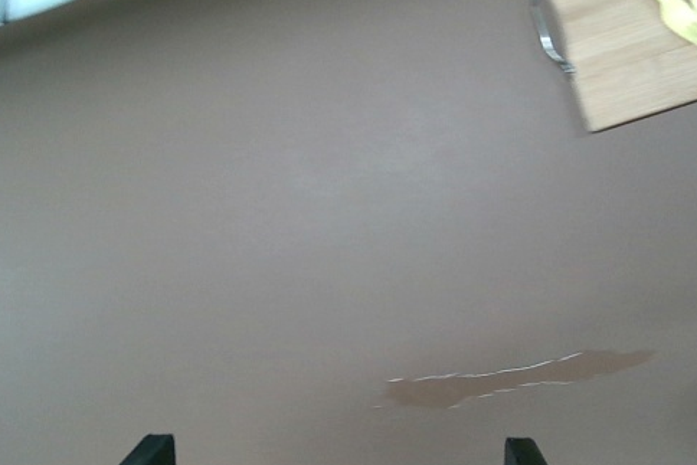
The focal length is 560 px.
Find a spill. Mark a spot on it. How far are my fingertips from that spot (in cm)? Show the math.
Where the fingertips would meet: pixel (342, 450), depth: about 16.4 cm
Spill: pixel (438, 390), depth: about 59.9 cm
Forward = object depth - fingertip depth = 59.9 - 16.4 = 43.5 cm
Right of the fingertips: about 7.6 cm
Down from the fingertips: about 10.0 cm
Straight-line distance = sqrt(forward^2 + right^2 + down^2) = sqrt(43.5^2 + 7.6^2 + 10.0^2) = 45.3 cm
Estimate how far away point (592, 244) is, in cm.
58.1
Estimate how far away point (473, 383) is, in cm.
59.5
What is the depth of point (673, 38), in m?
0.56
